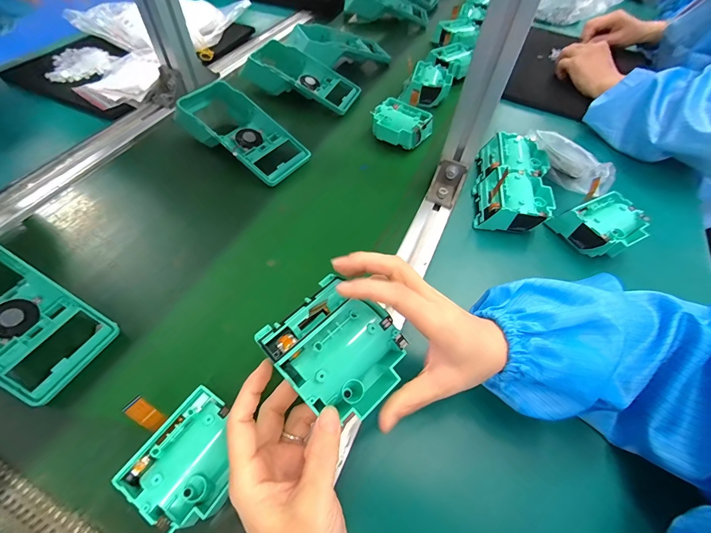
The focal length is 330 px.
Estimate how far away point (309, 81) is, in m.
0.52
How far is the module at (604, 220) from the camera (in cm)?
38.5
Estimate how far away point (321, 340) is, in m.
0.20
